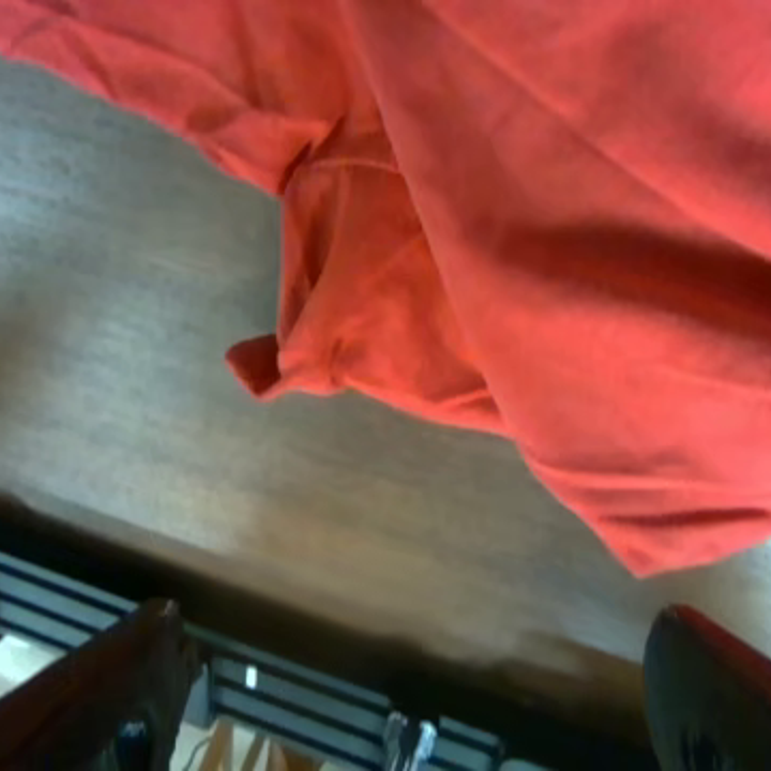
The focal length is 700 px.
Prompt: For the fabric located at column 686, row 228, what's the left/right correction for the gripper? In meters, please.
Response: Best guess: 0.068 m right.

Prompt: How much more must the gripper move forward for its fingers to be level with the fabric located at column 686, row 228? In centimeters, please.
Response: Looks like 10.5 cm.

